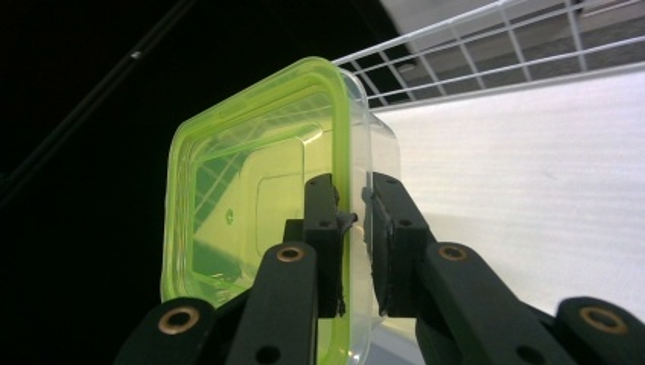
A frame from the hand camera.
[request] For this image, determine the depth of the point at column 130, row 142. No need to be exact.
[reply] In camera coordinates, the point at column 130, row 142 has a depth of 41 inches.
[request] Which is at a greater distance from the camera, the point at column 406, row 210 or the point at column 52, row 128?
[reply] Between the point at column 406, row 210 and the point at column 52, row 128, the more distant from the lens is the point at column 52, row 128.
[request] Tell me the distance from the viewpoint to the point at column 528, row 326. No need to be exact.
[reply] The point at column 528, row 326 lies at roughly 2 inches from the camera.
